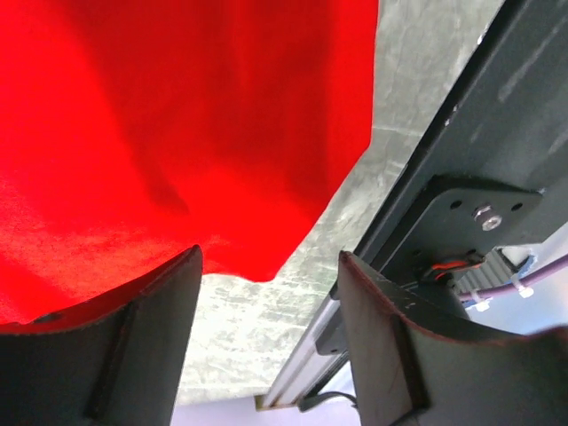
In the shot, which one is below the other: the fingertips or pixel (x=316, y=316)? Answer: Pixel (x=316, y=316).
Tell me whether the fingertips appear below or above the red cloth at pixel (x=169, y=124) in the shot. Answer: Below.
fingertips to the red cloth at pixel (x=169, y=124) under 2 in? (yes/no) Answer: No.
